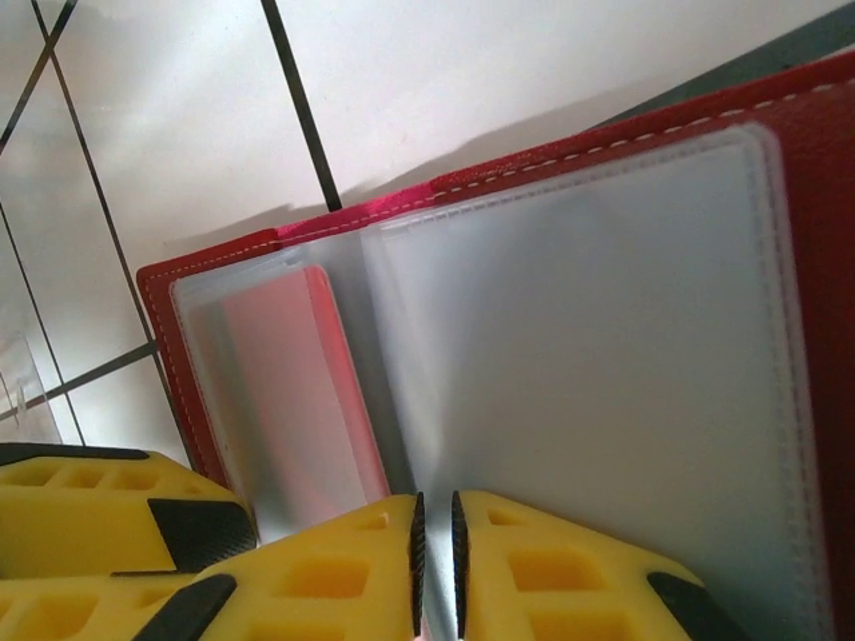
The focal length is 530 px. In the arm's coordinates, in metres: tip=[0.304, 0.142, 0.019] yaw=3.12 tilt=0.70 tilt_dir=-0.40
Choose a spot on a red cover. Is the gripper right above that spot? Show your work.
Red cover: pixel (806, 103)
Going straight down, the gripper lands at: (438, 520)
Error right in the picture ≈ 0.046 m
Error up in the picture ≈ 0.063 m
Picture right, in the arm's axes = (cos(yaw), sin(yaw)) = (cos(3.12), sin(3.12)) = (-1.000, 0.022)
Picture up, in the arm's axes = (-sin(yaw), cos(yaw)) = (-0.022, -1.000)
Move = error right × picture right + error up × picture up = 0.046 × (-1.000, 0.022) + 0.063 × (-0.022, -1.000) = (-0.047, -0.062) m
Target = tip + move = (0.304, 0.142) + (-0.047, -0.062) = (0.257, 0.080) m
Distance to move = √((-0.047)² + (-0.062)²) = 0.078 m
Lined up (within 0.02 m)? 0.078 ≥ 0.02, so no
